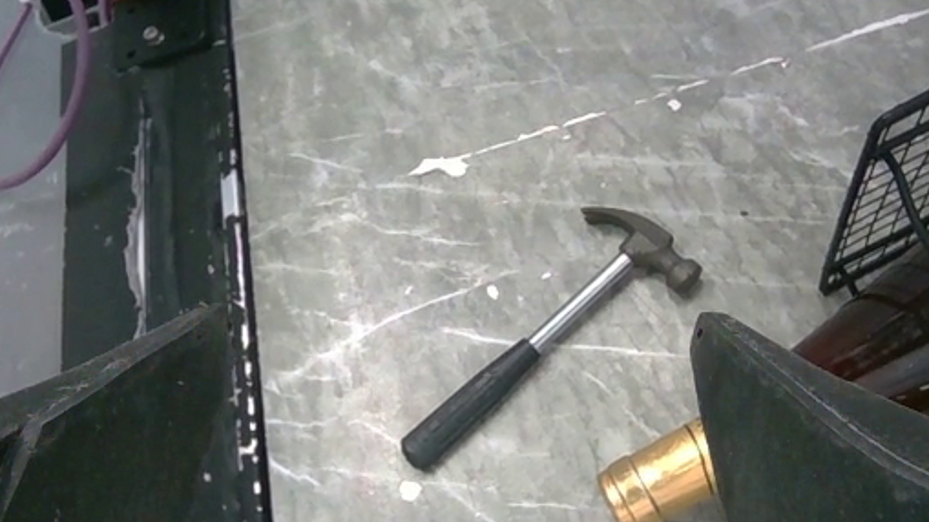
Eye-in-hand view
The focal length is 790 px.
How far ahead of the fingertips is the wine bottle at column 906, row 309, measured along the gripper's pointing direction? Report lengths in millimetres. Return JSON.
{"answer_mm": 94}
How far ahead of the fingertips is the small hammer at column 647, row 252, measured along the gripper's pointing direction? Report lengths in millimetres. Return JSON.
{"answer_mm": 160}
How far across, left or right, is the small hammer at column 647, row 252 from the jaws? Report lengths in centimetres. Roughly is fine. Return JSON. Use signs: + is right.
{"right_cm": 8}
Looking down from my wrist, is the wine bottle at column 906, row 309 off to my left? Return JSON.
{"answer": false}
